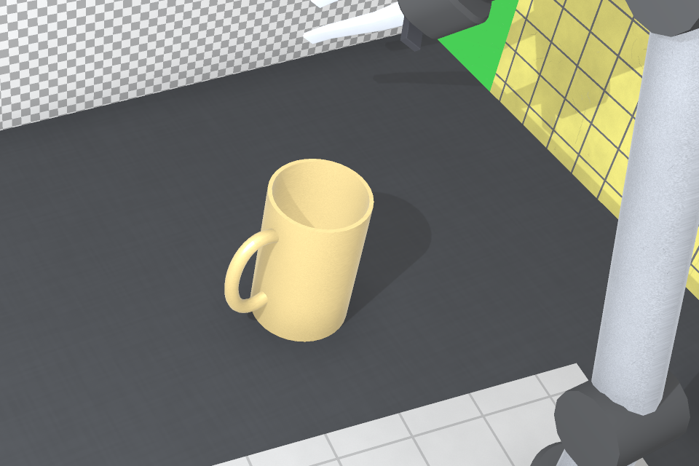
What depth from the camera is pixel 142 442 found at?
2.567ft

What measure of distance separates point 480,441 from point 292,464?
13.7 centimetres

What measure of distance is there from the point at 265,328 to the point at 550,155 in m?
0.349

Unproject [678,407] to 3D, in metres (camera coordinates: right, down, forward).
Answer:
(0.198, 0.105, 0.708)

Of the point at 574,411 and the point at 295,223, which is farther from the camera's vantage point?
the point at 295,223

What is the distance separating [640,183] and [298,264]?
0.273m

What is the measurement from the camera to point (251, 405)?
81.9 cm

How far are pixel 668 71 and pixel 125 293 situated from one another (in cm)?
45.2

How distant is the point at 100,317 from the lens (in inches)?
33.54

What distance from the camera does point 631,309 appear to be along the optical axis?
25.84 inches

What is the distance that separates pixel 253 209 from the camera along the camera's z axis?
958mm

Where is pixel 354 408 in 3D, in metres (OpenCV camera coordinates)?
(0.004, 0.124, 0.832)

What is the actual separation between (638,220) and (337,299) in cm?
27.8

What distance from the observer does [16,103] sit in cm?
96.4

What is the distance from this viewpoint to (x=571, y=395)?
70.8cm

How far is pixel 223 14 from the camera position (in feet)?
3.355

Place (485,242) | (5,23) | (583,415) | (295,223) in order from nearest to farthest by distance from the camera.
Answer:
1. (583,415)
2. (295,223)
3. (5,23)
4. (485,242)

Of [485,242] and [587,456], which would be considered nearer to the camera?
[587,456]

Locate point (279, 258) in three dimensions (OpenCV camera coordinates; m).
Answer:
(-0.049, 0.018, 0.817)

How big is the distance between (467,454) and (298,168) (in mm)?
233

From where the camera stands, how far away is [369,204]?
814 mm

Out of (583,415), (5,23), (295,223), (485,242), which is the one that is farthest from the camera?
(485,242)
